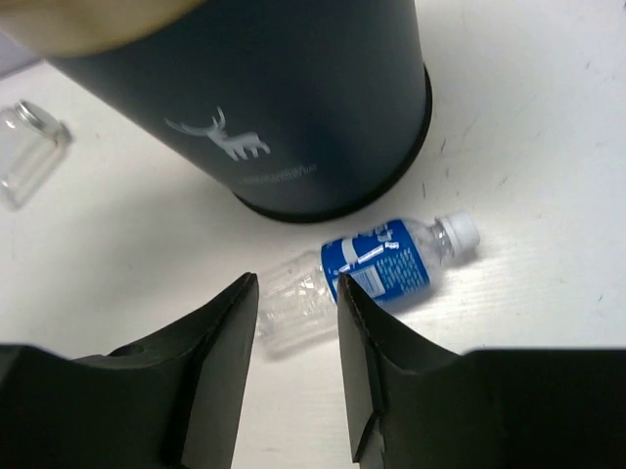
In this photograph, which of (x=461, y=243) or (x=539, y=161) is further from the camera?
(x=539, y=161)

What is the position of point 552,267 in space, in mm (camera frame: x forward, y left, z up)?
(291, -183, -21)

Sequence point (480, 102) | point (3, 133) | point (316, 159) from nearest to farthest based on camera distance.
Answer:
1. point (316, 159)
2. point (480, 102)
3. point (3, 133)

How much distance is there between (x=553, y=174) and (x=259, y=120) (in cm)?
24.3

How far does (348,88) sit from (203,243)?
243mm

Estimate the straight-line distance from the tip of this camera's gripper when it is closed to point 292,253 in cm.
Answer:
22.0

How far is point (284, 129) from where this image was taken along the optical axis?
22.9 centimetres

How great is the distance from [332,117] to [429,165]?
13.9 cm

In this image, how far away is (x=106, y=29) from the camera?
0.146 meters

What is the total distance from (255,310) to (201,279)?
26.2cm

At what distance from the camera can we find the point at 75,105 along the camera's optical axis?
54.5 cm

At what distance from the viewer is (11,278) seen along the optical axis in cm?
49.9

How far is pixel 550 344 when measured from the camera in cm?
27.9

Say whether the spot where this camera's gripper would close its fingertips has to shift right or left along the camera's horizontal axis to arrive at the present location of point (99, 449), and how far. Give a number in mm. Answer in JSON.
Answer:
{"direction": "left", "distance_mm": 20}

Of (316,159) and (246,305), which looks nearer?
(246,305)

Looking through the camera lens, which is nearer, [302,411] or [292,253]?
[302,411]

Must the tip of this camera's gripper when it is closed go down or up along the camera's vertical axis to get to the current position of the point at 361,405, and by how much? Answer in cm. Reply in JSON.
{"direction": "down", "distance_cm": 1.8}

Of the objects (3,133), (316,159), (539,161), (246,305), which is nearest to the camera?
(246,305)

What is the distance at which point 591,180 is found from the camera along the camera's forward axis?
0.297 metres

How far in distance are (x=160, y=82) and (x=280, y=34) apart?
60 millimetres

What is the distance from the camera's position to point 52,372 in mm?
38

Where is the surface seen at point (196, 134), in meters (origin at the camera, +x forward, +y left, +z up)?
(0.222, 0.068, 0.062)

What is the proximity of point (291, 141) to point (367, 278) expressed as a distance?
11.0cm

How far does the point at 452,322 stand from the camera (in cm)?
30.5

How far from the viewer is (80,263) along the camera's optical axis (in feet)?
1.518

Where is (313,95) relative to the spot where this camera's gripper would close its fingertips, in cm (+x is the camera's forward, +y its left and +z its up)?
(7.1, -0.6, 10.0)

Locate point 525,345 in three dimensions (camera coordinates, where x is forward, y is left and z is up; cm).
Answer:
(28.4, -15.9, -7.9)
